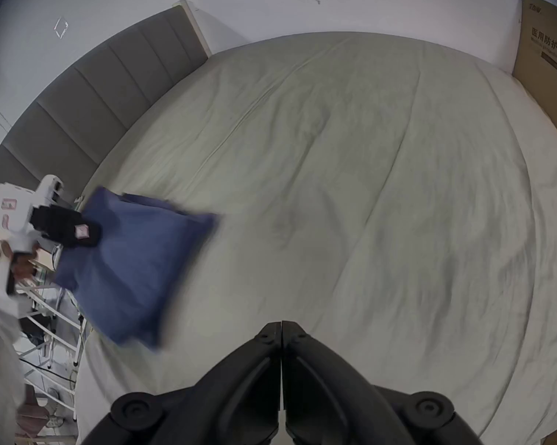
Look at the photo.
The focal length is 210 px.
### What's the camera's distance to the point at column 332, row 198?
roughly 222 millimetres

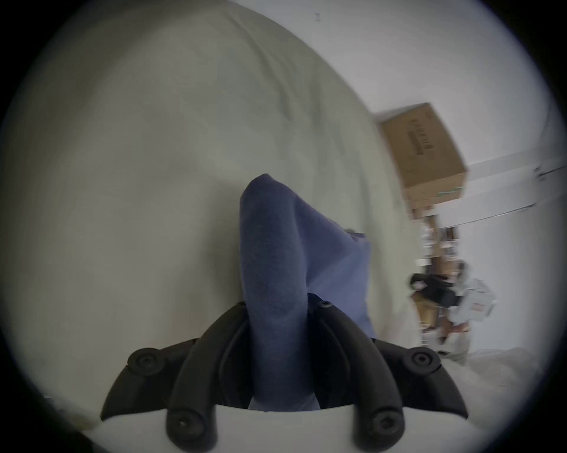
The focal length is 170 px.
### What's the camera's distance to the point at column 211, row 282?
roughly 119 millimetres

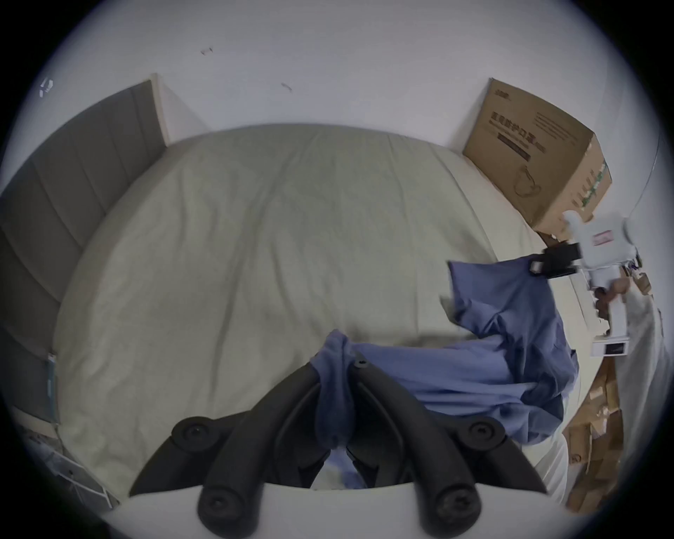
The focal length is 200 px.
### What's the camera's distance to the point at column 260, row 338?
roughly 225 millimetres

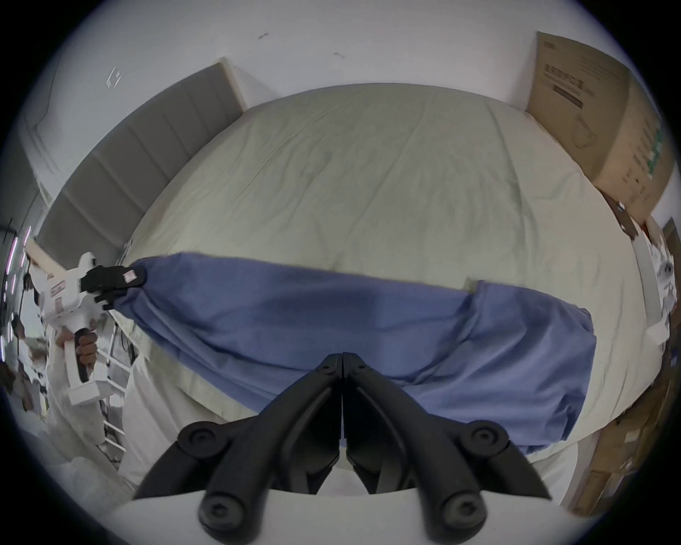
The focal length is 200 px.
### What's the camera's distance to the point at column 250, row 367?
roughly 190 millimetres

